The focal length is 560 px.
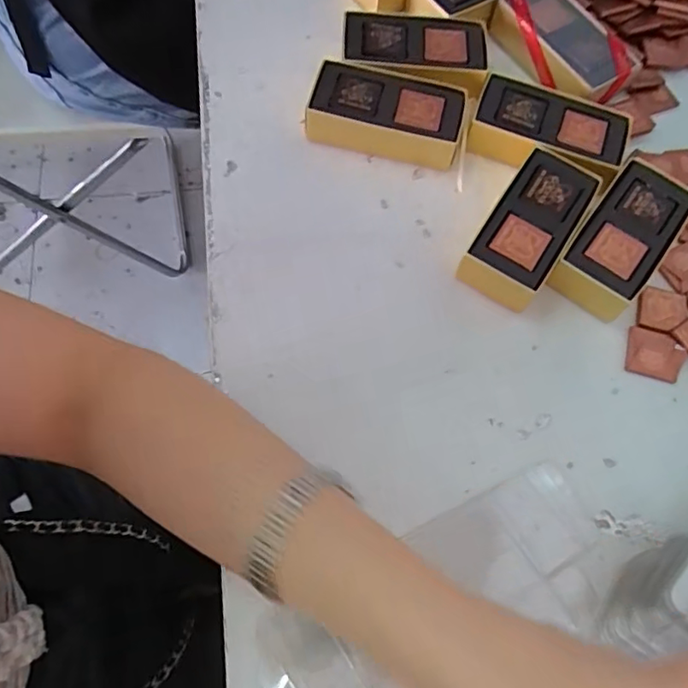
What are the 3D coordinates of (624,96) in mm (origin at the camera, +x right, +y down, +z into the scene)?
(233, -206, 468)

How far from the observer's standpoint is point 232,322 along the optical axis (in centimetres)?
38.6

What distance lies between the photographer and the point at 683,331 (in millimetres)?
382

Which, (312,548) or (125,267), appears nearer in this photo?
(312,548)

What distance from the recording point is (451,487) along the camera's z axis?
13.45 inches

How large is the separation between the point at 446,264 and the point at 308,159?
13.8 centimetres

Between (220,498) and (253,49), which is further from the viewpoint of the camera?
(253,49)

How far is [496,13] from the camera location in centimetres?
46.7

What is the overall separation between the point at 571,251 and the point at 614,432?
122 mm

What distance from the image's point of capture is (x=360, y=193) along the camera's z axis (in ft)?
1.387

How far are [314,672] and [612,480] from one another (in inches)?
8.33

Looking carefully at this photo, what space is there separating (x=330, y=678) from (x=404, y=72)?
413 mm

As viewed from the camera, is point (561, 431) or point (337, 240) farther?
point (337, 240)

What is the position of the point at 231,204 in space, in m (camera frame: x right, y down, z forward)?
(-0.083, -0.102, 0.416)

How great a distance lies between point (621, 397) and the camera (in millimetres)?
369

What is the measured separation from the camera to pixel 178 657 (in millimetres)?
452

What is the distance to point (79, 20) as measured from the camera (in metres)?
0.767

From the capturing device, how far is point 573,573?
32.1 cm

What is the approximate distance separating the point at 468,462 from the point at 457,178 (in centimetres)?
21.3

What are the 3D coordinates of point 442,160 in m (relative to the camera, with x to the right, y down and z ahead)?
(0.074, -0.137, 0.423)

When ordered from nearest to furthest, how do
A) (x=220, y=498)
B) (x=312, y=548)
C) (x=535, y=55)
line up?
(x=312, y=548)
(x=220, y=498)
(x=535, y=55)

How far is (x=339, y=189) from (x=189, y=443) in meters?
0.241

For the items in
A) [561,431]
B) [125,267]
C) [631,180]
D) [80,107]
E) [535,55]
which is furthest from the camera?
[125,267]
